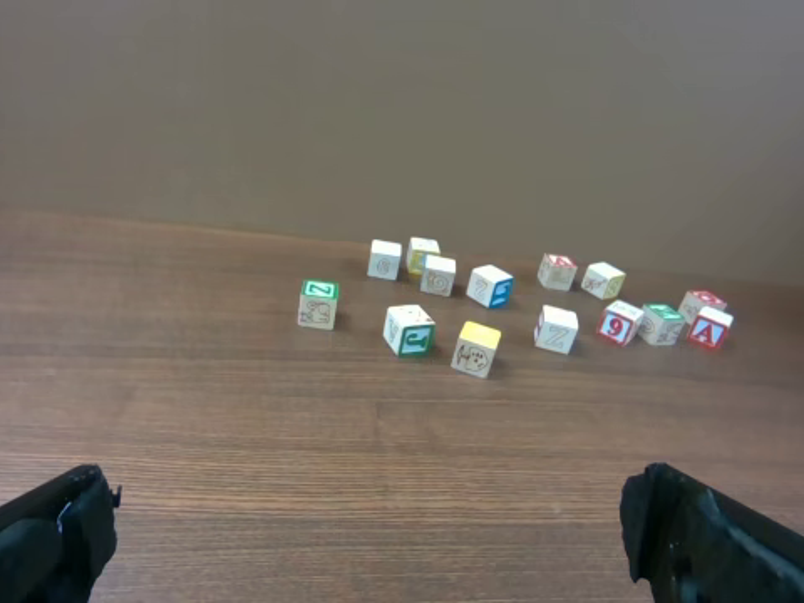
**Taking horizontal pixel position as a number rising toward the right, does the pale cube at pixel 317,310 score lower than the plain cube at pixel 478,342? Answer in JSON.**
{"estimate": "yes"}

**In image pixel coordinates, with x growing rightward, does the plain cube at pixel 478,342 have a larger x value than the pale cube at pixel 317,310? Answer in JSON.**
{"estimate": "yes"}

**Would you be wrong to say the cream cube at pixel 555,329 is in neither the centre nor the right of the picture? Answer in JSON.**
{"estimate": "yes"}

